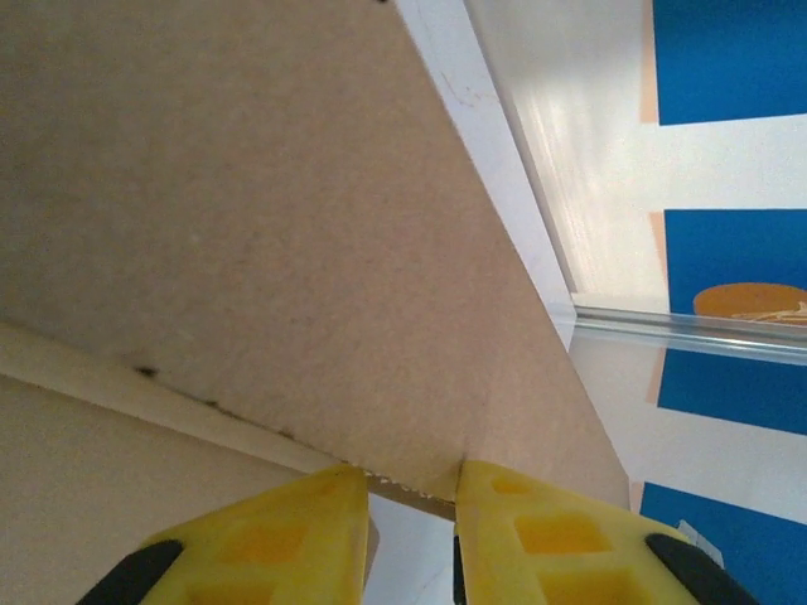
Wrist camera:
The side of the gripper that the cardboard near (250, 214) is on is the left.
